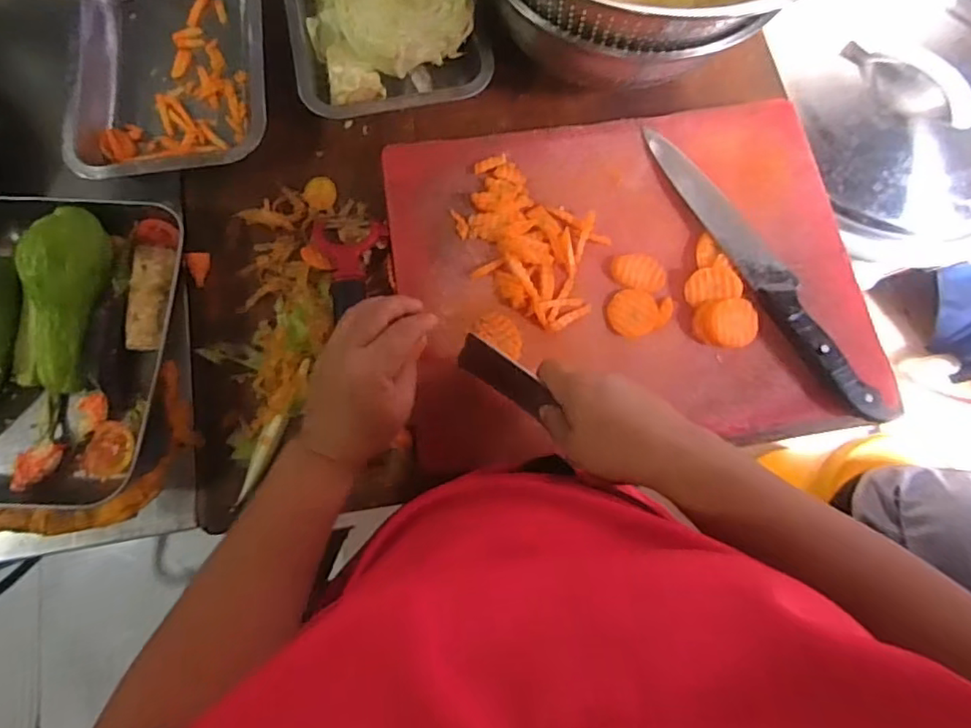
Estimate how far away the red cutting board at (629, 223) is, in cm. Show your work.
Edge pixels: (413, 431), (893, 373)
Real size ≈ 42.2 cm
Size in the image = √((893 − 413)² + (431 − 373)²) = 483 px
Focal length ≈ 580 px
Depth = focal length × real size ÷ size in the image = 580 × 42.2 ÷ 483 = 50.7 cm
